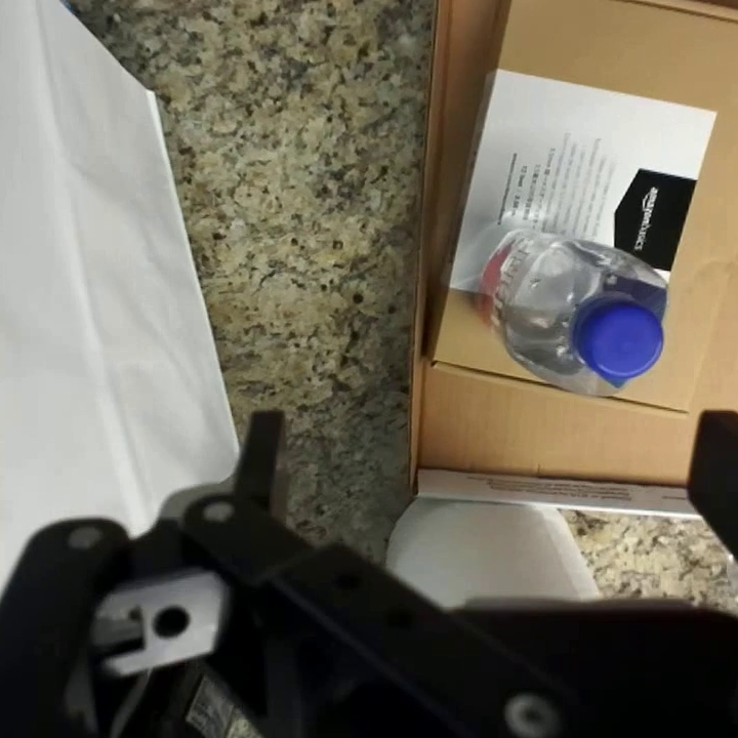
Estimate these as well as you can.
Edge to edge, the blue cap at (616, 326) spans 0.033 m.
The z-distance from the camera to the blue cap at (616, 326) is 0.278 m.
